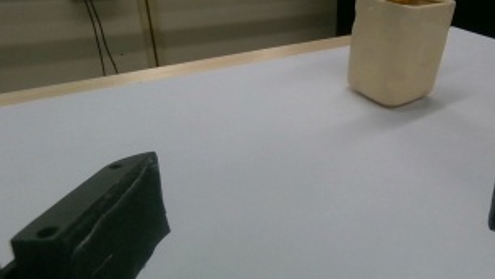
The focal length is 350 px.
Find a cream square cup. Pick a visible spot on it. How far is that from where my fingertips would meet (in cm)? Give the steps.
Where the fingertips would meet: pixel (322, 165), depth ≈ 11.4 cm
Cream square cup: pixel (398, 31), depth ≈ 34.2 cm
Forward = object depth - fingertip depth = 34.2 - 11.4 = 22.8 cm
Right of the fingertips ≈ 9.3 cm
Down from the fingertips ≈ -11.4 cm
Straight-line distance = √(forward² + right² + down²) = √(22.8² + 9.3² + (-11.4)²) = 27.1 cm
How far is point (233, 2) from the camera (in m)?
1.570
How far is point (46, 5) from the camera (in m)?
1.179
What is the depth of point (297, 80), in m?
0.442
